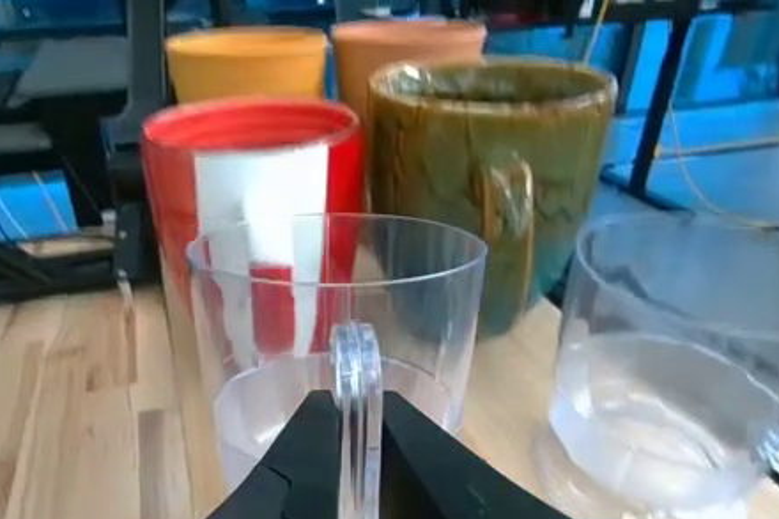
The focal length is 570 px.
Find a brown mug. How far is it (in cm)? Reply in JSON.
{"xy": [489, 126], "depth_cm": 20.2}
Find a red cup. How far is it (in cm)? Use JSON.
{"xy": [252, 160], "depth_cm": 19.1}
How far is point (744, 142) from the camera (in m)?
3.72
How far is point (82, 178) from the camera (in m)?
1.02
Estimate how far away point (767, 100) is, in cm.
443.3
